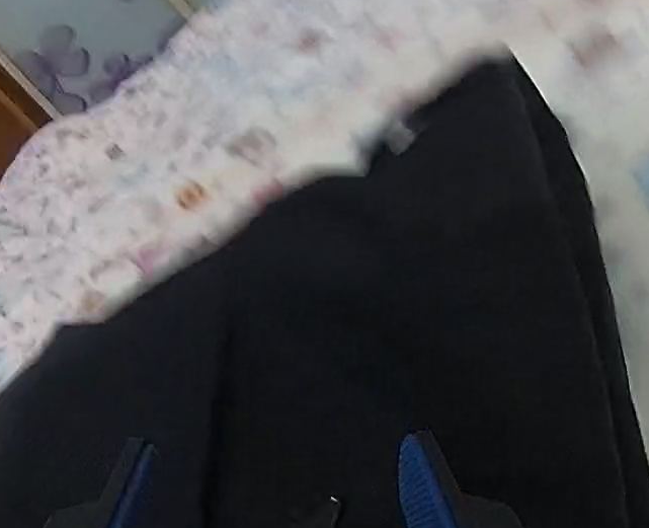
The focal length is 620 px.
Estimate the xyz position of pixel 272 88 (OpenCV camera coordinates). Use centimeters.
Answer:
(-4.1, -14.3, 49.5)

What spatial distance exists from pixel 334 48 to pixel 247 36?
0.402 m

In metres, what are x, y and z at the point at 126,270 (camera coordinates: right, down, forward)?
(-0.142, 0.004, 0.432)

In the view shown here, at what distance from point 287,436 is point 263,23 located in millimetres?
753

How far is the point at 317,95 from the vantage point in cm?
39.2

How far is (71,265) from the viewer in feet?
1.695

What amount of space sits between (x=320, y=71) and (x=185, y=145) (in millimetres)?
225

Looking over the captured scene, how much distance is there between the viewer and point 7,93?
2.164 m

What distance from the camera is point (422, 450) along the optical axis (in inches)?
4.12

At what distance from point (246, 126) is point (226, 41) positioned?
526 millimetres

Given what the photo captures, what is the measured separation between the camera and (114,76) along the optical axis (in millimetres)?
2176

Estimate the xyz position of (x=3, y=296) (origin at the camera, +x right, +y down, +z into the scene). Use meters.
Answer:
(-0.354, 0.033, 0.626)

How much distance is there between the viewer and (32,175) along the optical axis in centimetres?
99.5

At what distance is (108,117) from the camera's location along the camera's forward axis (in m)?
0.986

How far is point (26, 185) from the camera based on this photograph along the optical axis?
97.6 cm

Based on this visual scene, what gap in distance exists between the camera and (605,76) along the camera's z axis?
227 millimetres
